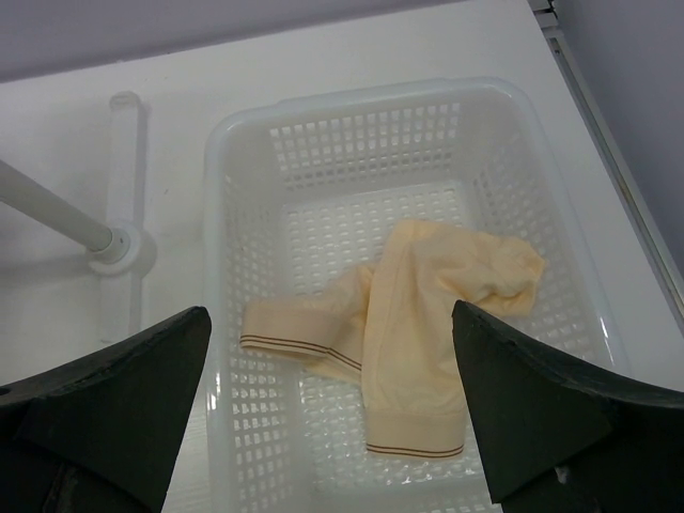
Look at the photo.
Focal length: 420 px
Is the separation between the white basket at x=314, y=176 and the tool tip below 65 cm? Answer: Yes.
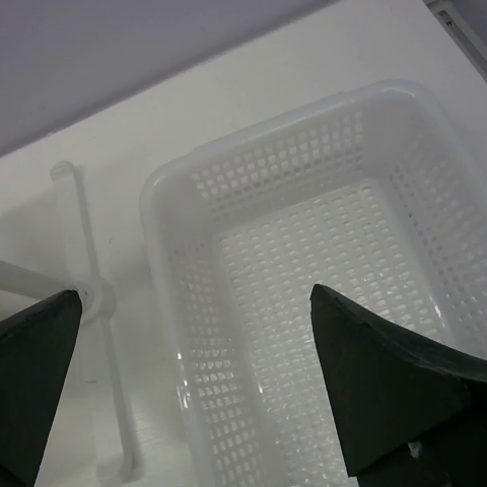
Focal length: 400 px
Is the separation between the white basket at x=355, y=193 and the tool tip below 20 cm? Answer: No.
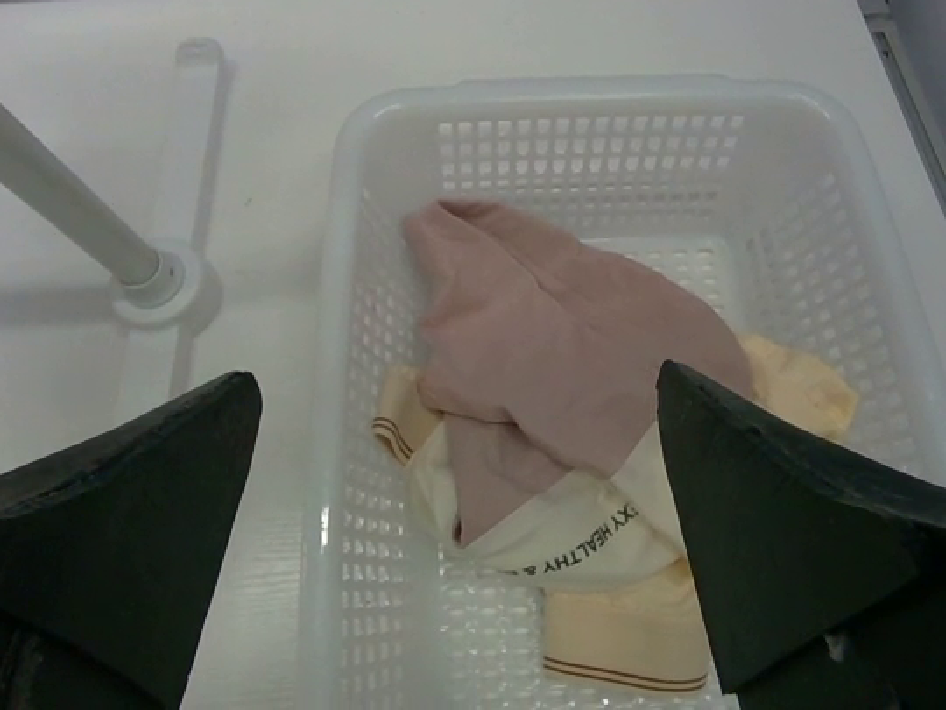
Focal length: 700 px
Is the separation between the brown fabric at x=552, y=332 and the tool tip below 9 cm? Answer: No.
